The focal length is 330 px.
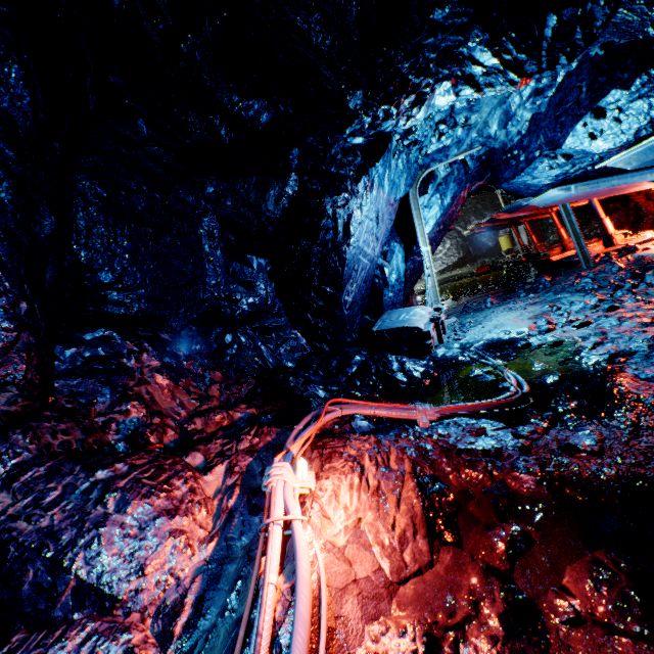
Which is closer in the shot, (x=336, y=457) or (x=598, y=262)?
(x=336, y=457)

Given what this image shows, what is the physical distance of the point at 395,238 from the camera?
25.9 ft

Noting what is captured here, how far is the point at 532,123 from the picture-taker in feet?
19.6

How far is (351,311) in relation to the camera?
7.05m

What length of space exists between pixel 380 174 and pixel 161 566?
19.9 ft

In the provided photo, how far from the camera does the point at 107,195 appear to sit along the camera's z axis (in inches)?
123

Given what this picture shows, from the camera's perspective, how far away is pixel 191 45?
10.0 feet

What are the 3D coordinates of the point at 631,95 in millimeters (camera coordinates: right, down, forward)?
(3682, -2804, 3961)

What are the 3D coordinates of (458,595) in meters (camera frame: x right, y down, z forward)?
(0.72, 1.47, 1.79)

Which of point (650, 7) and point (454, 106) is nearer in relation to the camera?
point (650, 7)

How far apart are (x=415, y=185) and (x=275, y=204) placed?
14.9 feet

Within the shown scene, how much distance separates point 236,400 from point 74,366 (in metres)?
1.64

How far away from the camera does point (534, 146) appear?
6070mm

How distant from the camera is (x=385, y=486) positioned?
8.61ft

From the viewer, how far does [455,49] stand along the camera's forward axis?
2.87m

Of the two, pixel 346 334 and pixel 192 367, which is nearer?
pixel 192 367

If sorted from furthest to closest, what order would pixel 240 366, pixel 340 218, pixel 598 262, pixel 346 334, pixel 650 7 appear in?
pixel 598 262
pixel 346 334
pixel 340 218
pixel 240 366
pixel 650 7

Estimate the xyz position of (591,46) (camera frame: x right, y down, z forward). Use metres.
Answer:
(2.42, -2.57, 3.00)

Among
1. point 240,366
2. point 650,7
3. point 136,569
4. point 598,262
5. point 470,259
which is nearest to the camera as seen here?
point 136,569

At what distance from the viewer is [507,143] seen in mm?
6832

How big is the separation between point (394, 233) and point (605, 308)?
4347 mm

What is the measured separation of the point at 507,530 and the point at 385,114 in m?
3.76

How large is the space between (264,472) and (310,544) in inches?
37.0
